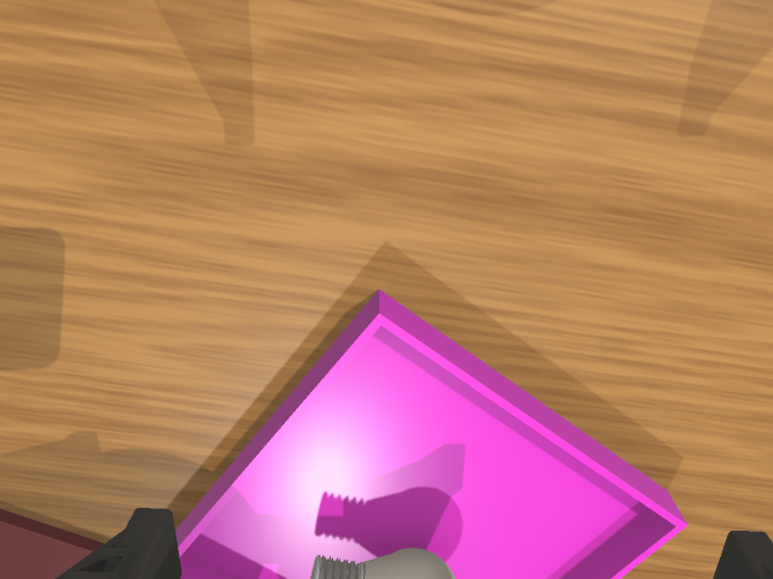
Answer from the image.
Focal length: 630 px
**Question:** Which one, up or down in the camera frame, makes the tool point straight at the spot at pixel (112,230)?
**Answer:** up

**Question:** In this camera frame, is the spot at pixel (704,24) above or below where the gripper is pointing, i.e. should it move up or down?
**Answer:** up

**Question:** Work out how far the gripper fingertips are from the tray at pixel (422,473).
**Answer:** about 7.6 centimetres

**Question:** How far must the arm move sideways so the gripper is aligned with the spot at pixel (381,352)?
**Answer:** left: 1.3 centimetres

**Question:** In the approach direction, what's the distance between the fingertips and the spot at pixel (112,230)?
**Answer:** about 6.5 centimetres

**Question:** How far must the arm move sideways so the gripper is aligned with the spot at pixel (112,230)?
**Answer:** left: 7.9 centimetres

